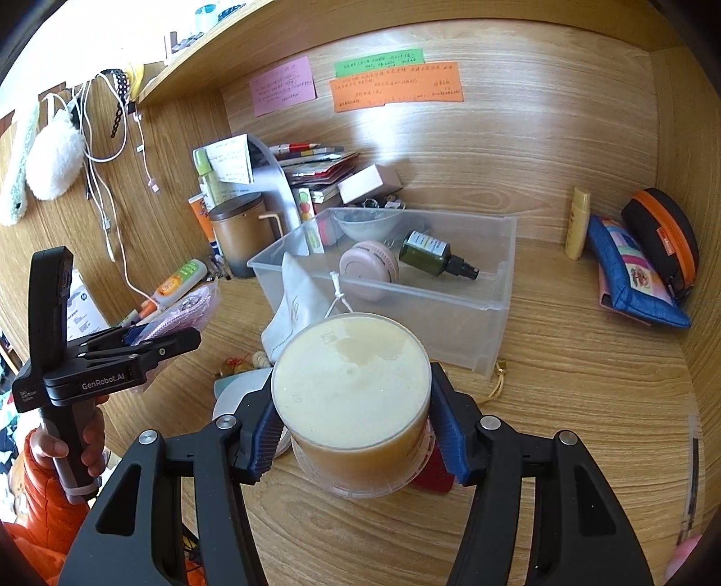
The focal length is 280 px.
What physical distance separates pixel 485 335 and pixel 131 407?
368 mm

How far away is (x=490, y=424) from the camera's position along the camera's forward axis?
0.07m

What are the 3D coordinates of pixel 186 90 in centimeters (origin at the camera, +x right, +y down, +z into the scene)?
(-30.8, -38.1, 32.8)

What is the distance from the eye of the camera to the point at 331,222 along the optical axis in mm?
396

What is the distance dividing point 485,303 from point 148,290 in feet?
1.68

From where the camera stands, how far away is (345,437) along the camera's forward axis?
0.239 ft

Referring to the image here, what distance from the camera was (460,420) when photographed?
7.4 cm

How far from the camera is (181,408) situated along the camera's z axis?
0.737ft

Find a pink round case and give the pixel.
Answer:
(367, 271)

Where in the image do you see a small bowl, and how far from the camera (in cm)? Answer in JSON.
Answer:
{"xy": [367, 226], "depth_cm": 37.1}

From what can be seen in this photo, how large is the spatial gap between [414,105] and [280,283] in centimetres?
31.9

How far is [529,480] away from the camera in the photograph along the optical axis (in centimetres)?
12.8

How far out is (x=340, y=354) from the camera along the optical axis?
0.310 feet

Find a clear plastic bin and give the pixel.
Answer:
[455,311]

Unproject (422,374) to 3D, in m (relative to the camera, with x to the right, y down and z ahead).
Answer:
(0.021, 0.024, 0.086)

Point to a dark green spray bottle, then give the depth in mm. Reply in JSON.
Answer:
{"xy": [433, 255], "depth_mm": 297}

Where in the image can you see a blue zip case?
(631, 271)

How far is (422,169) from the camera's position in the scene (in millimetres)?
390

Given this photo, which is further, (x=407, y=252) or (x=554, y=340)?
(x=407, y=252)

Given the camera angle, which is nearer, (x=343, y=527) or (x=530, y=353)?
(x=343, y=527)

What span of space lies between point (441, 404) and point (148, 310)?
1.516ft

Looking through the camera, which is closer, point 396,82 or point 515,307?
point 515,307
